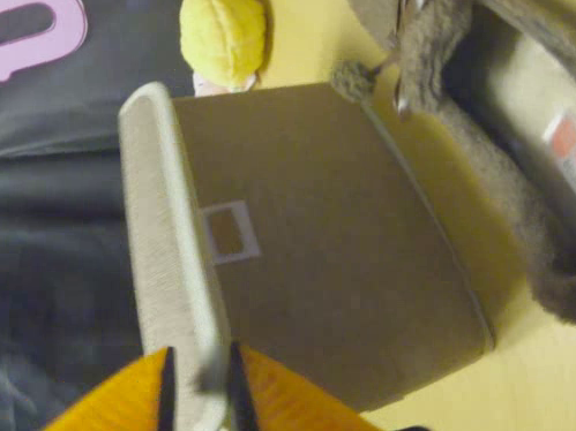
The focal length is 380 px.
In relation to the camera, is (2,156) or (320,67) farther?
(2,156)

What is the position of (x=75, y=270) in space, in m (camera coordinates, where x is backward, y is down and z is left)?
(-0.768, 0.152, 0.483)

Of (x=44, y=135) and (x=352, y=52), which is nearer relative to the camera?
(x=352, y=52)

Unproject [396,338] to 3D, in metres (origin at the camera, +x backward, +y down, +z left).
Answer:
(-0.191, 0.075, -0.062)

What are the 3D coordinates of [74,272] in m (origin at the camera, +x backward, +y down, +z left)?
(-0.763, 0.158, 0.483)

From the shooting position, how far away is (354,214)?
0.228m

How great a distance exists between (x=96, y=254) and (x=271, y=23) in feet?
2.281

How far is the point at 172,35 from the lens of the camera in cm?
79.1

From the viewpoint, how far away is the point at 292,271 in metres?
0.197

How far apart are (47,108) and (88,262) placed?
0.498m

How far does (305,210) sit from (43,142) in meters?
1.022

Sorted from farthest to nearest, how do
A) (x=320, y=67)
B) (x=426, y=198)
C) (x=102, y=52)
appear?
(x=102, y=52) > (x=320, y=67) > (x=426, y=198)

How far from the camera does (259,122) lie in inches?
9.90

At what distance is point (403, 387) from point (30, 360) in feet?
2.515

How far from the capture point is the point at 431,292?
213mm

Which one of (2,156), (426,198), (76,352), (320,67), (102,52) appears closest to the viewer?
(426,198)

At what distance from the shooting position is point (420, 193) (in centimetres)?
25.4

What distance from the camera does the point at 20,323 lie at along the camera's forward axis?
64.5 cm

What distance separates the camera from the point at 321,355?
17.6cm

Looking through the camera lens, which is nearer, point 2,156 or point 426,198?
point 426,198

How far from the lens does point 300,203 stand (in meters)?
0.222

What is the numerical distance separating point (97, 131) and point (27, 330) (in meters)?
0.659

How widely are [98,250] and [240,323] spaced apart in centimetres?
76.9
